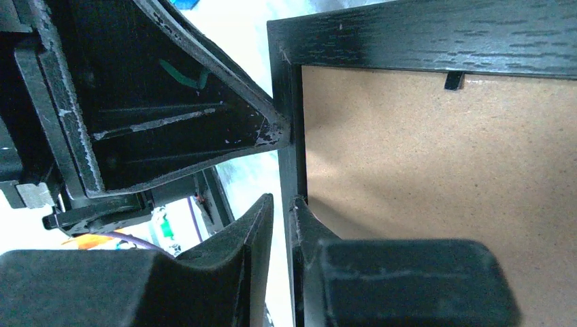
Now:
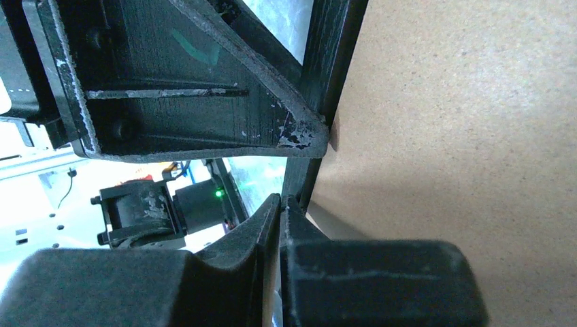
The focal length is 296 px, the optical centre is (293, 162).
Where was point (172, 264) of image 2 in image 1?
on the gripper
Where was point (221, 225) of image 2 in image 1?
[189, 197]
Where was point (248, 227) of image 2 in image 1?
on the gripper
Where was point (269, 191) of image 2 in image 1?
[264, 181]
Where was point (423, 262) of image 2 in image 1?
on the gripper
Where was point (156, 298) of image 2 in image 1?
on the gripper
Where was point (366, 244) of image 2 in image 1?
on the gripper
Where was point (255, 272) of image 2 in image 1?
on the gripper
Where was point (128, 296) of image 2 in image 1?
on the gripper
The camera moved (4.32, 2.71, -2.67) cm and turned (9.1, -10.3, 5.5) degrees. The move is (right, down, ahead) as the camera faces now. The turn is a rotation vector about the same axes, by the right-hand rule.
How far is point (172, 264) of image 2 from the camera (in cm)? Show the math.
In image 1: it moves with the camera, so can't triangulate
Depth by eye ≈ 3.2 cm
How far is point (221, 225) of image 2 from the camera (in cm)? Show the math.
In image 1: (189, 197)
Lens distortion: small
Without the rotation = (189, 197) rotated by (-9.1, 10.3, -5.5) degrees = (249, 251)
Disparity in x = 249 − 221 = 28 px
Pixels from centre = 249 − 293 = -44 px
Depth = (focal length × move right − pixels from centre × move ahead) ÷ disparity = (296 × 4.32 − (-44) × (-2.67)) ÷ 28 = (1278.72 − 117.48) ÷ 28 = 1161.24 ÷ 28 = 41.5 cm
